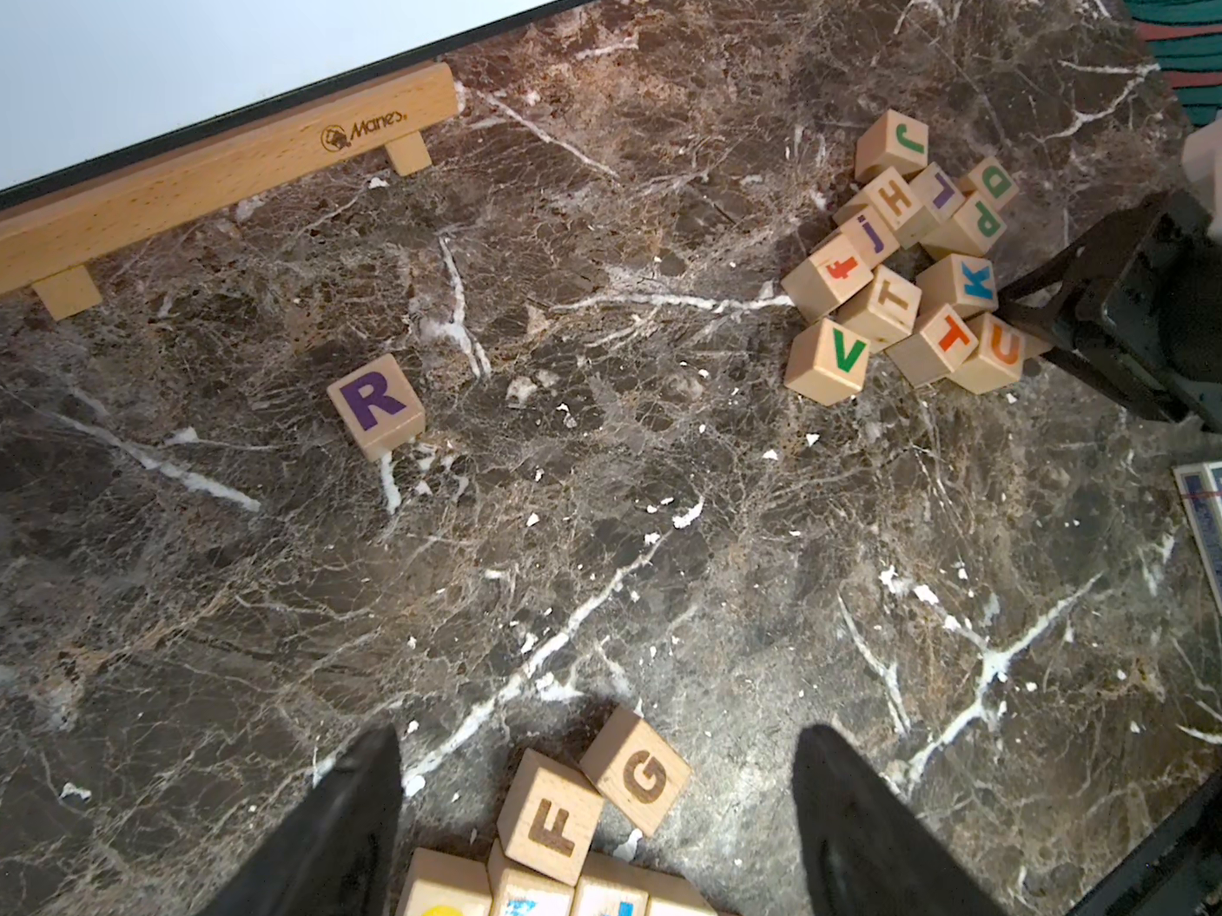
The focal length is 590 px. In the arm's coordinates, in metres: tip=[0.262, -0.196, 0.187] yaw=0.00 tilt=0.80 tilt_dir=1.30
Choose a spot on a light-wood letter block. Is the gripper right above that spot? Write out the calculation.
Light-wood letter block: at (554, 808)
Going straight down, the gripper lands at: (486, 663)
Error right in the image ≈ 0.025 m
Error up in the image ≈ -0.047 m
Image right, in the arm's axes = (cos(yaw), sin(yaw)) = (cos(0.00), sin(0.00)) = (1.000, 0.000)
Image up, in the arm's axes = (-sin(yaw), cos(yaw)) = (0.000, 1.000)
Move = error right × image right + error up × image up = 0.025 × (1.000, 0.000) + (-0.047) × (0.000, 1.000) = (0.025, -0.047) m
New position = tip + move = (0.262, -0.196) + (0.025, -0.047) = (0.287, -0.243) m
Length of the move = √(0.025² + (-0.047)²) = 0.053 m
Lined up (within 0.02 m)? 0.053 ≥ 0.02, so no
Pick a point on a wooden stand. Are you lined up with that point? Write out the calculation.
Wooden stand: at (33, 247)
Going straight down, the gripper lands at: (486, 663)
Error right in the image ≈ -0.165 m
Error up in the image ≈ 0.132 m
Image right, in the arm's axes = (cos(yaw), sin(yaw)) = (cos(0.00), sin(0.00)) = (1.000, 0.000)
Image up, in the arm's axes = (-sin(yaw), cos(yaw)) = (0.000, 1.000)
Move = error right × image right + error up × image up = -0.165 × (1.000, 0.000) + 0.132 × (0.000, 1.000) = (-0.165, 0.132) m
New position = tip + move = (0.262, -0.196) + (-0.165, 0.132) = (0.097, -0.064) m
Length of the move = √((-0.165)² + 0.132²) = 0.211 m
Lined up (within 0.02 m)? 0.211 ≥ 0.02, so no
